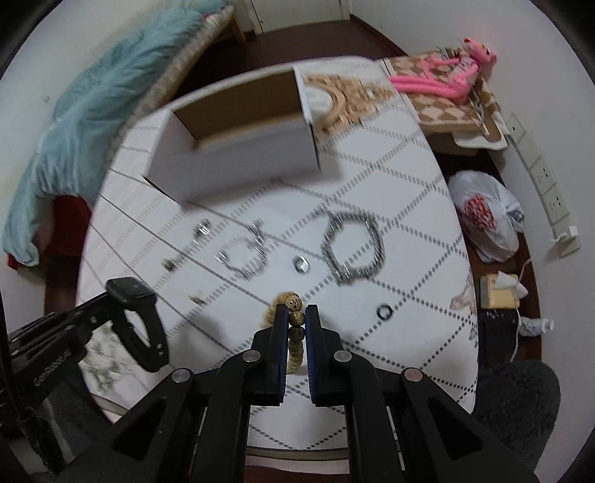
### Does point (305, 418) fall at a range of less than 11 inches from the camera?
Yes.

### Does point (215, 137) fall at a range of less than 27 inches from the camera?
Yes.

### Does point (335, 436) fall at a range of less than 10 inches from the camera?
Yes.

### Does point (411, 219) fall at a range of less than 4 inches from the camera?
No.

